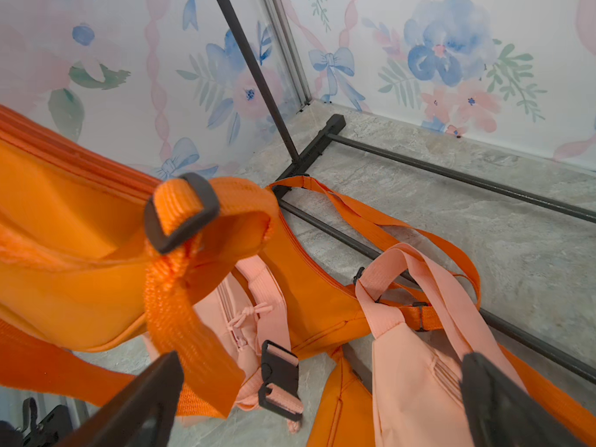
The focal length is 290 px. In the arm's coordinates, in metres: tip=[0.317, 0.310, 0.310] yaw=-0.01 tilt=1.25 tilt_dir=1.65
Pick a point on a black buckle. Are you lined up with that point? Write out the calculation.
Black buckle: pixel (278, 371)
Going straight down, the gripper lands: below the picture
Error right in the picture ≈ -0.096 m
Error up in the picture ≈ 0.056 m
Picture right, in the arm's axes = (cos(yaw), sin(yaw)) = (cos(-0.01), sin(-0.01)) = (1.000, -0.010)
Picture up, in the arm's axes = (-sin(yaw), cos(yaw)) = (0.010, 1.000)
Move = error right × picture right + error up × picture up = -0.096 × (1.000, -0.010) + 0.056 × (0.010, 1.000) = (-0.095, 0.057) m
Goal = tip + move = (0.317, 0.310) + (-0.095, 0.057) = (0.222, 0.367) m
Distance to move = √((-0.095)² + 0.057²) = 0.111 m
Lined up (within 0.02 m)? 0.111 ≥ 0.02, so no
